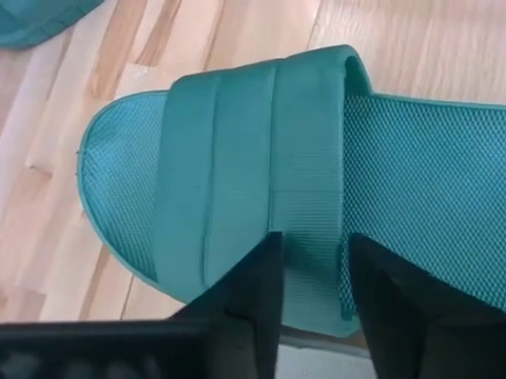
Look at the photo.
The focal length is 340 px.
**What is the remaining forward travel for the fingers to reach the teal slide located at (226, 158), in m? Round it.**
0.03

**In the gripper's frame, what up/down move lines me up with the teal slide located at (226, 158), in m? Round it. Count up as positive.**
0.02

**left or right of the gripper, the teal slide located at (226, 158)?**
left

